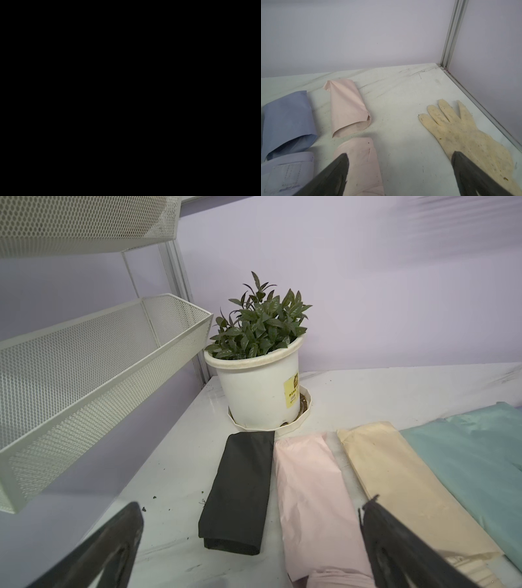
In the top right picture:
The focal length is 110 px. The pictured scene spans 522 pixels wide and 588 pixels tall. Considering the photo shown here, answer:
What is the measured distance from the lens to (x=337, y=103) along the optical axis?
0.276 metres

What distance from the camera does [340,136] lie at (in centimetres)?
24.4

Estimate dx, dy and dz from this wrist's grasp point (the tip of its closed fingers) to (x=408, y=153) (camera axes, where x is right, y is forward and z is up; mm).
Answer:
(26, 113, -49)

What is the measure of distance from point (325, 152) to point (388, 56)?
1.245 feet

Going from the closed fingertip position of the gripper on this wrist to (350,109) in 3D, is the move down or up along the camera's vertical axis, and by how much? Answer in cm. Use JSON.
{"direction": "up", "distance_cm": 2.5}

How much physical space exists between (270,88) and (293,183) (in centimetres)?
35.7

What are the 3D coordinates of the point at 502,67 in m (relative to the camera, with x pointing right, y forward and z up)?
(0.275, 0.250, 0.071)

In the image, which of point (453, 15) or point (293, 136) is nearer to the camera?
point (293, 136)

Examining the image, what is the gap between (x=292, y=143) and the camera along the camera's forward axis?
0.754 feet

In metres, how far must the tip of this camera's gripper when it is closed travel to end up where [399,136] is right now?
0.143

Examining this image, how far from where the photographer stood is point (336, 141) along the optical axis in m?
0.235

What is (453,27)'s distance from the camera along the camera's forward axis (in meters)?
0.395

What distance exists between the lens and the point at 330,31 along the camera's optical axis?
0.392m

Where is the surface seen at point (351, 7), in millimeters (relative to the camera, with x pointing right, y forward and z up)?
(-128, 361, 271)

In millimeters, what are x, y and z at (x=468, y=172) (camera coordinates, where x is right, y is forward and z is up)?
(53, 71, -47)

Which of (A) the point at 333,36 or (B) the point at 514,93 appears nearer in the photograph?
(B) the point at 514,93

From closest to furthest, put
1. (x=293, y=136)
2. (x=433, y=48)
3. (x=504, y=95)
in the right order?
(x=293, y=136) < (x=504, y=95) < (x=433, y=48)

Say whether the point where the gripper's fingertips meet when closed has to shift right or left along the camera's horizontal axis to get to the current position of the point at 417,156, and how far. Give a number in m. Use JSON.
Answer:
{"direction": "right", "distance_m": 0.041}

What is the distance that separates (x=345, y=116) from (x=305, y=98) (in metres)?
0.142

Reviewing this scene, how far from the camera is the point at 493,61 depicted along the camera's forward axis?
270 millimetres

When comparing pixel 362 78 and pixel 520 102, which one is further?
pixel 362 78

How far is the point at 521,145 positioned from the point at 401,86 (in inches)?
12.48

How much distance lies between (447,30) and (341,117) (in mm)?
492

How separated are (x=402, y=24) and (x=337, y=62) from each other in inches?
11.37

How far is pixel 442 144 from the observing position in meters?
0.212

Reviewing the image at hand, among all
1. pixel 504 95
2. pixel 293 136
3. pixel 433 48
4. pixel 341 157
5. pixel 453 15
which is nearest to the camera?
pixel 341 157

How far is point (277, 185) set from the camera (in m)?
0.155
